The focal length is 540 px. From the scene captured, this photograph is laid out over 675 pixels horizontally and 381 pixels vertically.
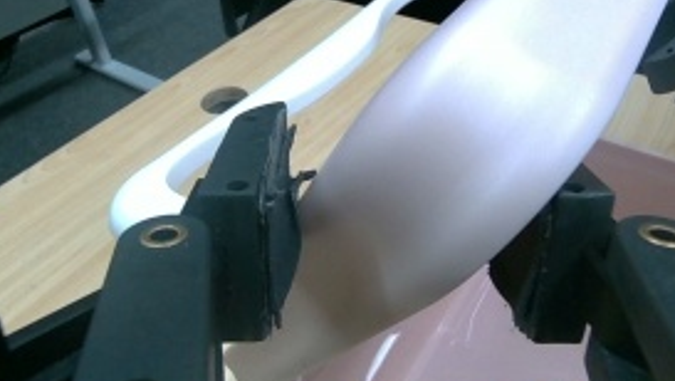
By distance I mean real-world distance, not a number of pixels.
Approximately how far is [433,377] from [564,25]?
0.908 ft

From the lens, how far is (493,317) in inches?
13.70

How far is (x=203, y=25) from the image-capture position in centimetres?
203.6

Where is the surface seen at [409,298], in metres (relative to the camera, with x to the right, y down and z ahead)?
(0.011, 0.017, 0.085)

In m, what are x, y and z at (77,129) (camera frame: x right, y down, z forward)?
(-0.783, -0.184, 1.603)

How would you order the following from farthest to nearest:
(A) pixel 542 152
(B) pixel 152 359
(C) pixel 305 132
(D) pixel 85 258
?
(C) pixel 305 132 > (D) pixel 85 258 > (A) pixel 542 152 > (B) pixel 152 359

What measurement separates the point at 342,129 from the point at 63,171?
0.846 ft

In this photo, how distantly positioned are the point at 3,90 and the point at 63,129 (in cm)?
38.0

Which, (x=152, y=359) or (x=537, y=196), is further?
(x=537, y=196)

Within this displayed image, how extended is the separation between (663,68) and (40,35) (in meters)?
2.299

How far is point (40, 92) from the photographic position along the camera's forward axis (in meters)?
1.762

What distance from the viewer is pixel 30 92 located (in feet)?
5.792

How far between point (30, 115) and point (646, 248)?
190.9 centimetres

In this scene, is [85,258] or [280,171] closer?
[280,171]

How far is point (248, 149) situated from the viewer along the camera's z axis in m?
0.091

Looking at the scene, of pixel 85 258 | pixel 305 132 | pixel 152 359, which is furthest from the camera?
pixel 305 132

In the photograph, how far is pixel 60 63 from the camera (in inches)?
74.68

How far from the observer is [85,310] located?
0.073 meters

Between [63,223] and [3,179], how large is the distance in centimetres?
124.3

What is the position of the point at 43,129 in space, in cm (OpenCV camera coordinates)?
(-89.4, -18.5, 161.3)

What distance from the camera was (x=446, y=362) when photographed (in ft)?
1.075

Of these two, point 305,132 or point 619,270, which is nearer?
point 619,270

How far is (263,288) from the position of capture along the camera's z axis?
0.272 ft
